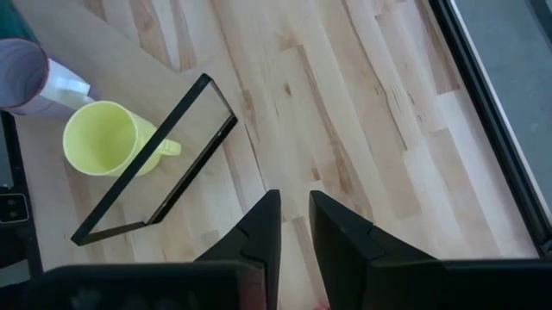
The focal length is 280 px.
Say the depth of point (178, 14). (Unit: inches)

The camera sees point (178, 14) at a depth of 19.0 in.

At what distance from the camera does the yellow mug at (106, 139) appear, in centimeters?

The yellow mug at (106, 139) appears at a camera distance of 37.7 cm.

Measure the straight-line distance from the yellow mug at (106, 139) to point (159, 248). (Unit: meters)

The 3D distance between the yellow mug at (106, 139) and point (159, 248) comes to 0.181 m.

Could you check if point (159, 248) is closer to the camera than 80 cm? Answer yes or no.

Yes.

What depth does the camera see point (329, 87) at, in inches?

The range from the camera to point (329, 87) is 18.0 in.

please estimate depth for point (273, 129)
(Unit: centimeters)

Seen from the camera, point (273, 129) lies at a depth of 45.1 cm.

